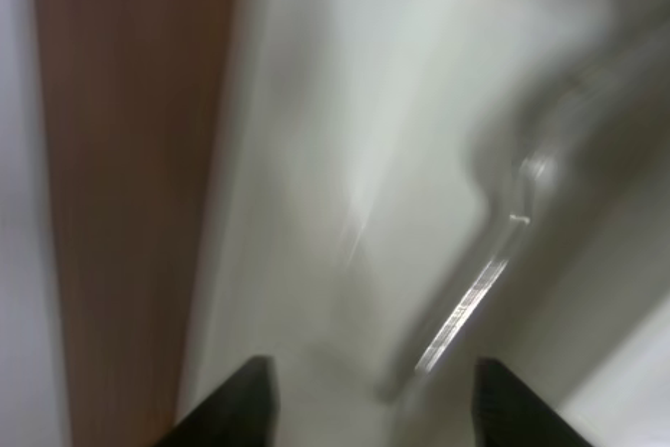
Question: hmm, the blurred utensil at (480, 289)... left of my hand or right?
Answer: Right

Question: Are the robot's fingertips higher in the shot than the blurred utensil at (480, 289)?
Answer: No

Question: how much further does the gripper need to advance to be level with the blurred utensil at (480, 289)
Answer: ~7.6 centimetres

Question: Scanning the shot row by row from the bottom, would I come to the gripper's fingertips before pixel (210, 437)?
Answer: No

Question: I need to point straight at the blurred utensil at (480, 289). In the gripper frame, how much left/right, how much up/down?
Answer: 4.1 centimetres right, 3.0 centimetres down

